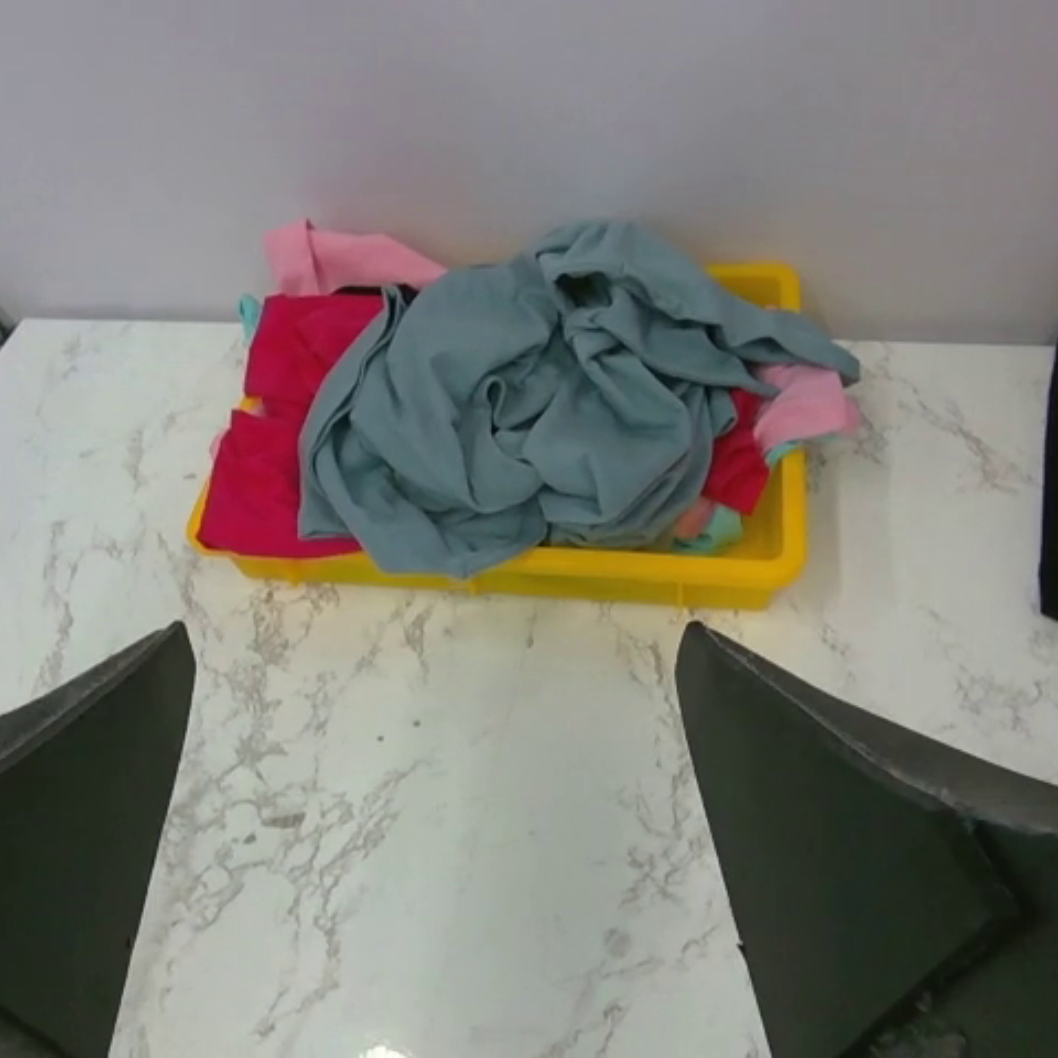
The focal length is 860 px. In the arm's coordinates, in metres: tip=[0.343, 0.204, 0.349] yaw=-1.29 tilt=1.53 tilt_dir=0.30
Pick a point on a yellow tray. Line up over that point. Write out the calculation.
Yellow tray: pixel (739, 578)
Where the gripper would land: (605, 994)
Gap right in the image ~ 0.096 m
Gap up in the image ~ 0.180 m
Image right, in the arm's axes = (cos(yaw), sin(yaw)) = (cos(-1.29), sin(-1.29)) = (0.277, -0.961)
Image up, in the arm's axes = (-sin(yaw), cos(yaw)) = (0.961, 0.277)
Move = gap right * image right + gap up * image up = 0.096 * (0.277, -0.961) + 0.180 * (0.961, 0.277) = (0.200, -0.042) m
Goal = tip + move = (0.343, 0.204) + (0.200, -0.042) = (0.543, 0.162) m
Length of the move = sqrt(0.200**2 + (-0.042)**2) = 0.204 m
Already lined up (within 0.02 m)? 0.204 >= 0.02, so no
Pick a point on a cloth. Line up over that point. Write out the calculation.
Cloth: pixel (543, 402)
Where the gripper would land: (605, 994)
Gap right in the image ~ 0.007 m, after correcting for the viewing angle (in raw pixels, the point is left of the landing spot)
Gap up in the image ~ 0.289 m
Image right, in the arm's axes = (cos(yaw), sin(yaw)) = (cos(-1.29), sin(-1.29)) = (0.277, -0.961)
Image up, in the arm's axes = (-sin(yaw), cos(yaw)) = (0.961, 0.277)
Move = gap right * image right + gap up * image up = 0.007 * (0.277, -0.961) + 0.289 * (0.961, 0.277) = (0.280, 0.073) m
Goal = tip + move = (0.343, 0.204) + (0.280, 0.073) = (0.623, 0.277) m
Length of the move = sqrt(0.280**2 + 0.073**2) = 0.289 m
Already lined up (within 0.02 m)? 0.289 >= 0.02, so no
